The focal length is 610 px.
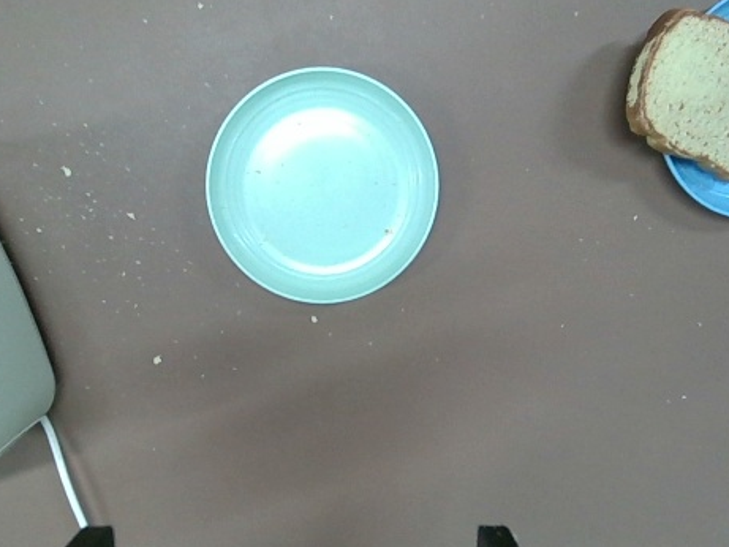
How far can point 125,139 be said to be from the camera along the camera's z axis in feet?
1.72

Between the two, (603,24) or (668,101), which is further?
(603,24)

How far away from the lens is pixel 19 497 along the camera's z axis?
1.861 feet

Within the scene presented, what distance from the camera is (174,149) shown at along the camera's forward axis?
1.739 feet

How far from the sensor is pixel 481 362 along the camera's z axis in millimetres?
590

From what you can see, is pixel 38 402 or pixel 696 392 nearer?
pixel 38 402

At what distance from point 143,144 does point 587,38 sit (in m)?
0.40

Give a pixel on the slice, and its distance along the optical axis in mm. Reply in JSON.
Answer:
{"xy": [707, 87], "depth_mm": 522}

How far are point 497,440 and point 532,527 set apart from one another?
0.11 m

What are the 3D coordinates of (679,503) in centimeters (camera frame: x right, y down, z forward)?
(32.7, 24.0, 63.6)

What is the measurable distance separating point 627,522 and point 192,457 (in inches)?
17.81

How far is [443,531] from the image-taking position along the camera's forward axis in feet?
2.02

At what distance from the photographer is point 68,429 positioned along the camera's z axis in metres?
0.56

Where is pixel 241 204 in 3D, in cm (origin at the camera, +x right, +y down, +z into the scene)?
(-10.9, -6.0, 53.7)

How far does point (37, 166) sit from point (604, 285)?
525 mm

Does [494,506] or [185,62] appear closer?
[185,62]

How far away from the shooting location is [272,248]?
0.55m

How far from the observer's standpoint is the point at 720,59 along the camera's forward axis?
520 mm
